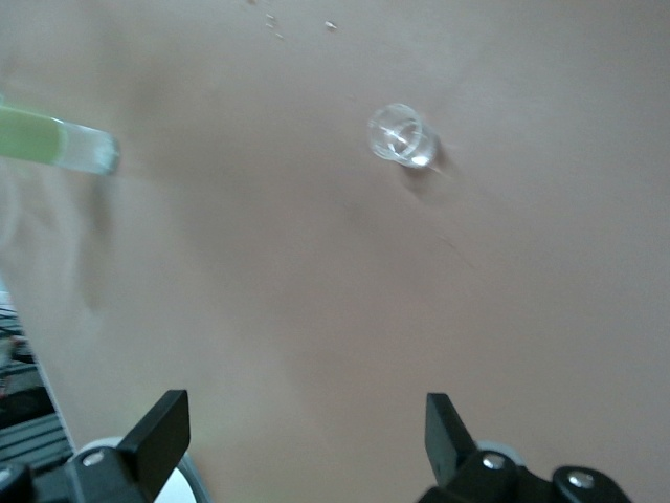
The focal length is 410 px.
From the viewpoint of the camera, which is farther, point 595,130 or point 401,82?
point 401,82

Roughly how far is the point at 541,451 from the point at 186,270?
1.570ft

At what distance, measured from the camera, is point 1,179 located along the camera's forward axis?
0.891 metres

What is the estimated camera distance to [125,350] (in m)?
0.656

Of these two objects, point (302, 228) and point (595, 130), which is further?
point (302, 228)

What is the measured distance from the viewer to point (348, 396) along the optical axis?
0.443 m

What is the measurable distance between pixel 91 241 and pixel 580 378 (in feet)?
2.451

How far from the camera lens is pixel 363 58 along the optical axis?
1.425 feet

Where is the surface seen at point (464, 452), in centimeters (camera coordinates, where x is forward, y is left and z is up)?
(10.6, -3.3, -5.3)

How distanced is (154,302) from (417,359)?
0.419 m

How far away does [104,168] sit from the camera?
662 mm

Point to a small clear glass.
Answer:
(400, 134)

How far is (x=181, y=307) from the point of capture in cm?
58.5

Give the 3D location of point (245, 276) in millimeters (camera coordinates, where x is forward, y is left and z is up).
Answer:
(521, 119, -29)

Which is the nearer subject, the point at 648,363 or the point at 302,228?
the point at 648,363

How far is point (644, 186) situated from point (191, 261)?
52.2 cm

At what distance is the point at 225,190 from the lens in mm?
540

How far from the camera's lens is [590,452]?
1.073ft
